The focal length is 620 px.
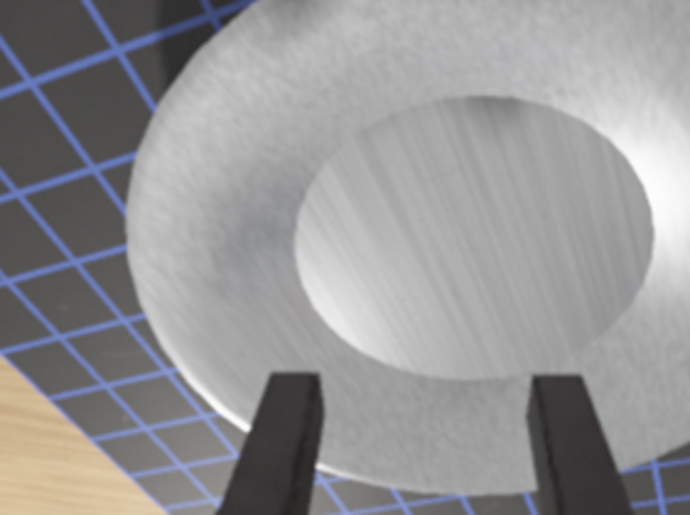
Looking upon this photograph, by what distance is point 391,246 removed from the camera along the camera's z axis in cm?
15.8

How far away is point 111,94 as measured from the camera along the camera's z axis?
0.15 metres

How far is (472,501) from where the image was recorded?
0.766 feet

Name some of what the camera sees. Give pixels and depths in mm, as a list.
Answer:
- plate (492, 202): 146 mm

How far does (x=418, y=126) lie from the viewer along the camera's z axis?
0.448ft

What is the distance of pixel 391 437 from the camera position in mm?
191

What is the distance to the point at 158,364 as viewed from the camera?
202 millimetres
